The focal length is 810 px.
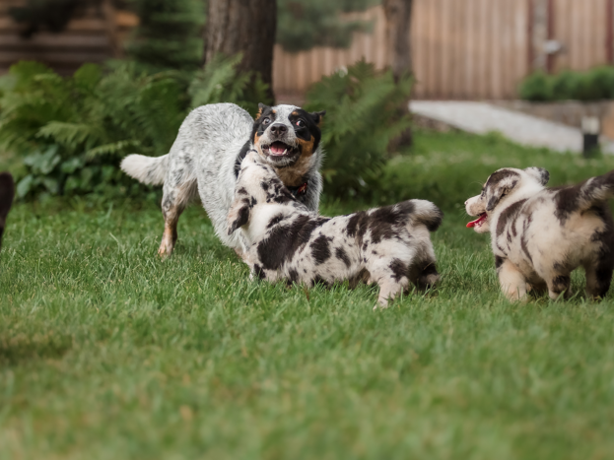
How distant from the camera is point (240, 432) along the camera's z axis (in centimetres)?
214

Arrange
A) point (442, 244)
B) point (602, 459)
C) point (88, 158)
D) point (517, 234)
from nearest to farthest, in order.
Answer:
point (602, 459), point (517, 234), point (442, 244), point (88, 158)

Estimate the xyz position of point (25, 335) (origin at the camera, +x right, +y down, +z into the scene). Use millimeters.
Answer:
(-1112, 416, 3160)

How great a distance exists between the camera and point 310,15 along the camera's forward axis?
59.6ft

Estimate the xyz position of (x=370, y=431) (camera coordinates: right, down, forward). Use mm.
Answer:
(164, 527, 2126)

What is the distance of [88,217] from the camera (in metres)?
6.85

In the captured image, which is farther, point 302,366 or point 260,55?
point 260,55

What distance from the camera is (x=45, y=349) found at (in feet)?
9.73

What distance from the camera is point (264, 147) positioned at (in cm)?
461

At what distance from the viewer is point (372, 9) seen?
19.5 meters

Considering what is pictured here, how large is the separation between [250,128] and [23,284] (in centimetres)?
202

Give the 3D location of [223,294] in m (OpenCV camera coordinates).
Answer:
(-0.41, 0.31, 3.92)

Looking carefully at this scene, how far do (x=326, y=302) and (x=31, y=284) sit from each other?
158cm

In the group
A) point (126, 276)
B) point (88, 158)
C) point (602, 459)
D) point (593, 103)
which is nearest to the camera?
point (602, 459)

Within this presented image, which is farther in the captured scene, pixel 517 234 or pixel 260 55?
pixel 260 55

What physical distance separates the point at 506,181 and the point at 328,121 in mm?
3949

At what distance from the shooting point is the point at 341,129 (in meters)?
7.54

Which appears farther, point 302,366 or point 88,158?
point 88,158

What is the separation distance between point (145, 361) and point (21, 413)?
1.86 ft

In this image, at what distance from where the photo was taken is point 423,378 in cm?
262

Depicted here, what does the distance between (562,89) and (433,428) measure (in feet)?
49.9

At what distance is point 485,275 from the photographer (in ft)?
14.9

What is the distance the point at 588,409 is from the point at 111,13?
1690 cm
